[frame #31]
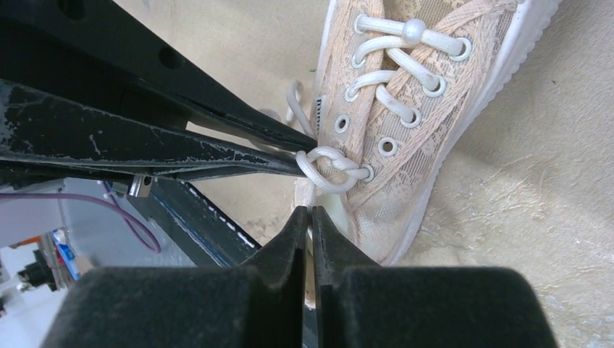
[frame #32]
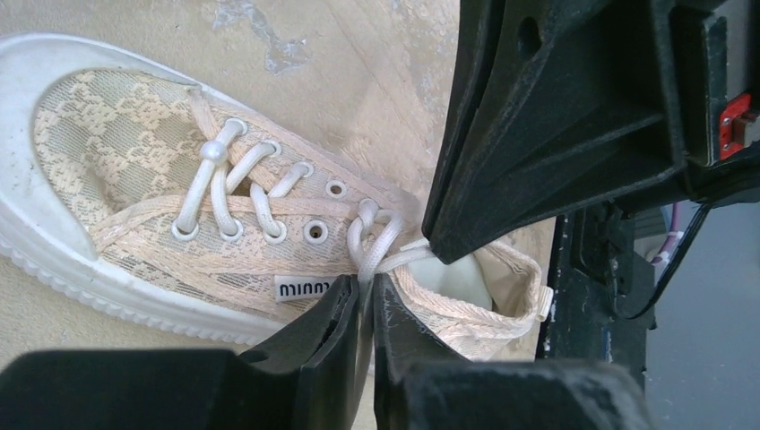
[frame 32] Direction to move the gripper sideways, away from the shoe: right.
